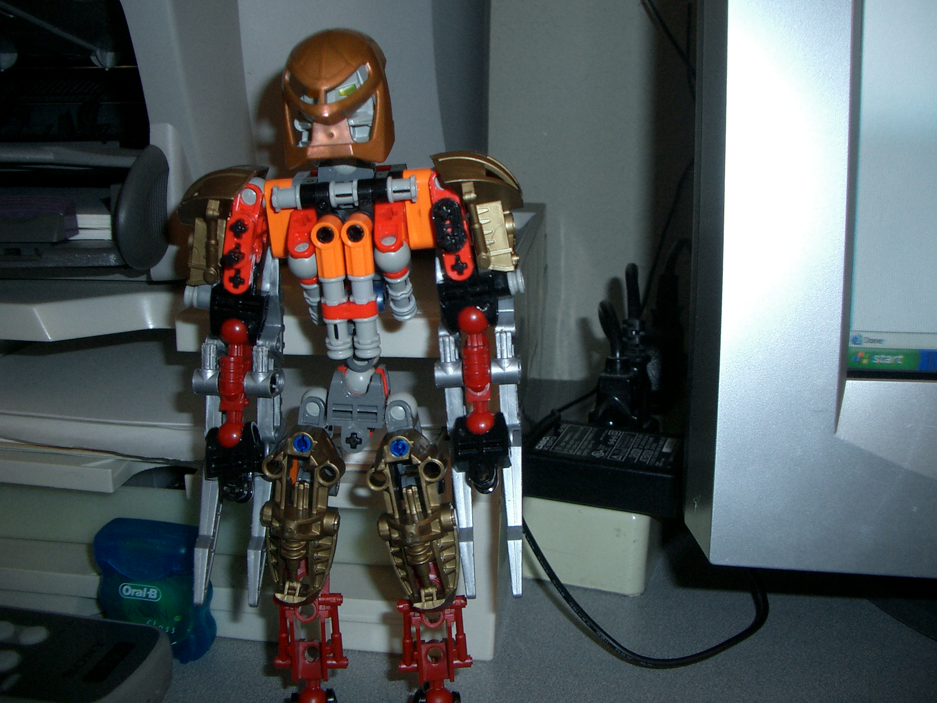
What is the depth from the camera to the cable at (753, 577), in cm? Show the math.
Edge pixels: (536, 426), (764, 623)
Actual size across the view ≈ 14.5 cm
Size in pixels = √((764 − 536)² + (623 − 426)²) = 301 px
Focal length ≈ 950 px
Depth = focal length × actual size / size in pixels = 950 × 14.5 / 301 = 45.8 cm
